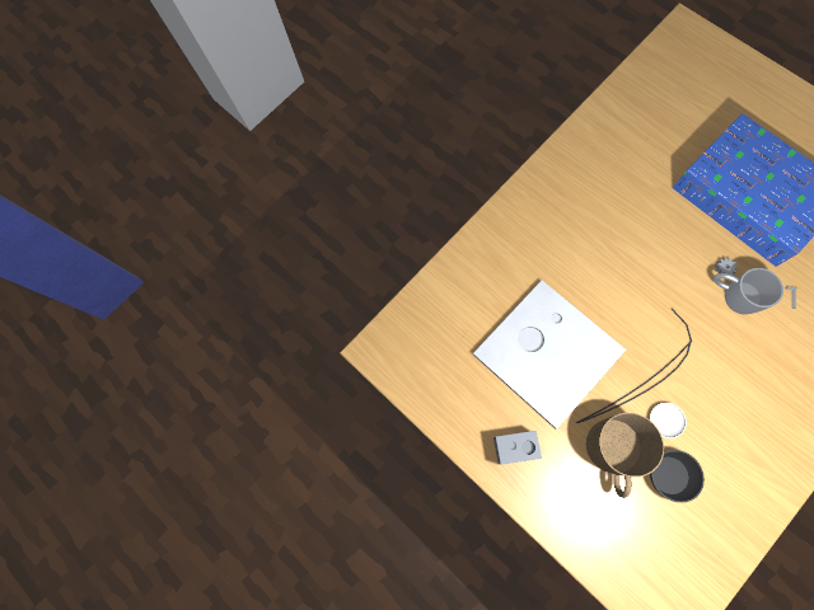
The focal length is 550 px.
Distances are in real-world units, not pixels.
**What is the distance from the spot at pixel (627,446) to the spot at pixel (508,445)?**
~21.2 centimetres

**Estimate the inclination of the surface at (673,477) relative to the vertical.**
~90 deg

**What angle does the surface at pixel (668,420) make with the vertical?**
~90 deg

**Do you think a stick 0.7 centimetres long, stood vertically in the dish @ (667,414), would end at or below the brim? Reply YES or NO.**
YES

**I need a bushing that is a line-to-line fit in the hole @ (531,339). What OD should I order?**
~4.8 centimetres

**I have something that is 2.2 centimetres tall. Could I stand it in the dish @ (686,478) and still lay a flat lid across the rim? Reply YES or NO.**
YES

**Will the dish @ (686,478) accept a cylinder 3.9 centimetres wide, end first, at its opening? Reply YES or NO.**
YES

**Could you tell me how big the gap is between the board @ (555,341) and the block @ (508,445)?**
~3.1 centimetres

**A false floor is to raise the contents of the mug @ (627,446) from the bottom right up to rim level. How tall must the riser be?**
~9.5 centimetres

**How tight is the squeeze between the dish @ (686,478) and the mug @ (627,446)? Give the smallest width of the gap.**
~1.2 centimetres

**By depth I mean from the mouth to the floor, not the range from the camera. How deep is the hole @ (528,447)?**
~1.1 centimetres

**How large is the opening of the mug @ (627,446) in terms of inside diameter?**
~9.5 centimetres

